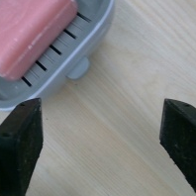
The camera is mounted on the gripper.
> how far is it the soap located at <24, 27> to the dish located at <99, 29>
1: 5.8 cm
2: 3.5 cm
1
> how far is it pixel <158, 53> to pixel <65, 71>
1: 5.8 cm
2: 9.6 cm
2
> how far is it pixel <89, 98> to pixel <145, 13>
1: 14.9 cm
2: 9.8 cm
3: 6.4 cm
2
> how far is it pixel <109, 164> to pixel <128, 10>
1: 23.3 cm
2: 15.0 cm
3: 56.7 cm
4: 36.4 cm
2
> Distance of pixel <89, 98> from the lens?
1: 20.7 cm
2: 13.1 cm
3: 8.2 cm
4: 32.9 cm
1
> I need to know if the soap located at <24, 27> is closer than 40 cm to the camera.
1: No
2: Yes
2
